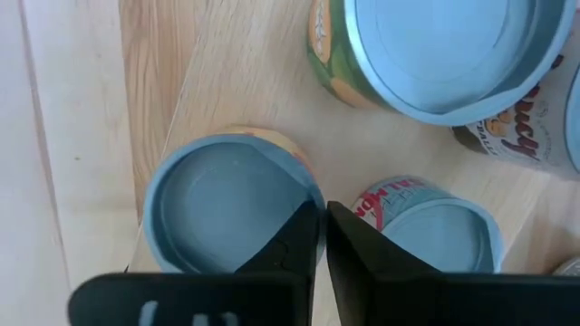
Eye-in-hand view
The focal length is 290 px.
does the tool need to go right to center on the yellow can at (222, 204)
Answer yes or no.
no
